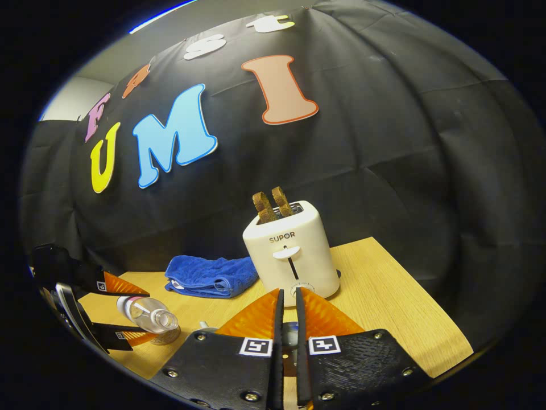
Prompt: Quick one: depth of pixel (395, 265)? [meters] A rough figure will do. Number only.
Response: 0.26

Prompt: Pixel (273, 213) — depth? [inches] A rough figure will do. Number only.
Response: 13

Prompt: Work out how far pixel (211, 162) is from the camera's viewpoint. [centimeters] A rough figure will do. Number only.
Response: 47

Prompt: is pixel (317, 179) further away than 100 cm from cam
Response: No

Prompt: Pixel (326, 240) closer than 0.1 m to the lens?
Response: No

